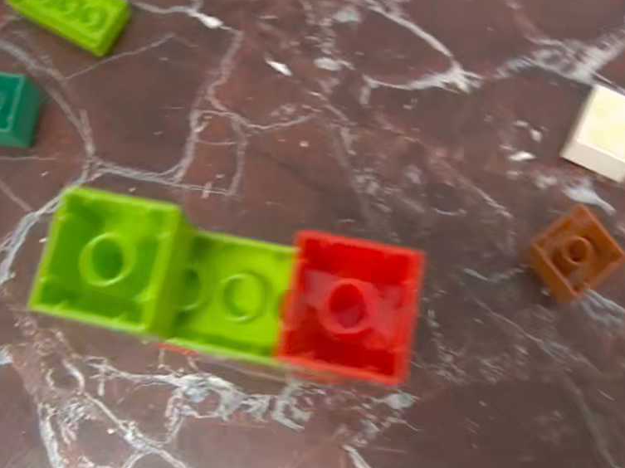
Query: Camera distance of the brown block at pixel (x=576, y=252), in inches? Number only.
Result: 10.7
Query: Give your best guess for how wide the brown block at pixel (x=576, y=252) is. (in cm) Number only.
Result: 3.8
